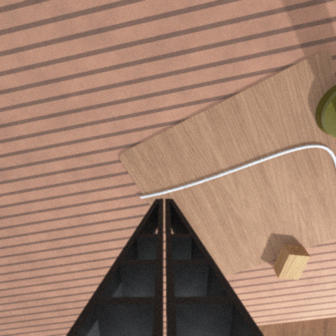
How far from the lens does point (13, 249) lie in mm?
523

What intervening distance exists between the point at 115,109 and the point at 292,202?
0.378 m

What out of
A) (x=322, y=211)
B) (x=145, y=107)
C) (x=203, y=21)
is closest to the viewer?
(x=203, y=21)

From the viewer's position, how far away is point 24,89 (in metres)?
0.374

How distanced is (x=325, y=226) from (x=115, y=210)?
0.436m

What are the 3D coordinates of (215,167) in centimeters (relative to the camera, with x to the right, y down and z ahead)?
(8.8, -0.1, 43.5)

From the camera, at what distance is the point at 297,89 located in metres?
0.375

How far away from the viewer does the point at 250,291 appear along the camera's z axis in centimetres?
58.9

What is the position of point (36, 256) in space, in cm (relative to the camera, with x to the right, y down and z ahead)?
(-29.7, 19.8, 53.1)

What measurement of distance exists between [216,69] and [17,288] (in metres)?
0.669

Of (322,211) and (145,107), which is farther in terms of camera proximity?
(322,211)

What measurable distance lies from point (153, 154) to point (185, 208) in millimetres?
132

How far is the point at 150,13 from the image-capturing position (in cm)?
33.1

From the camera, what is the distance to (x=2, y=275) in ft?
1.832

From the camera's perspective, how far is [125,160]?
16.79 inches

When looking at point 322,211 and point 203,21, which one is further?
point 322,211

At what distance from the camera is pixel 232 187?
1.487ft
